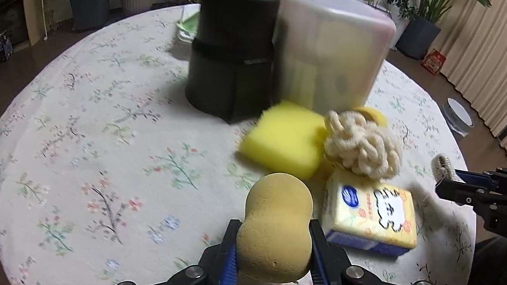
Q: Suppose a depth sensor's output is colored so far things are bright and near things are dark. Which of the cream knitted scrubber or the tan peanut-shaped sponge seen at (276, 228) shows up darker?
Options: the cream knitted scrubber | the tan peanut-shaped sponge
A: the tan peanut-shaped sponge
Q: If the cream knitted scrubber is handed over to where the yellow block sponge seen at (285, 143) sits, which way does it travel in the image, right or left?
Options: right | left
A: left
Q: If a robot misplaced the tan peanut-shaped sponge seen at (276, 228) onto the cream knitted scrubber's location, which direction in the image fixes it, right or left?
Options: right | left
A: left
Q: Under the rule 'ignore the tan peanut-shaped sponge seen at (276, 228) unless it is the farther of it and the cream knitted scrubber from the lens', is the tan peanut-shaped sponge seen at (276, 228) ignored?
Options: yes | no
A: yes
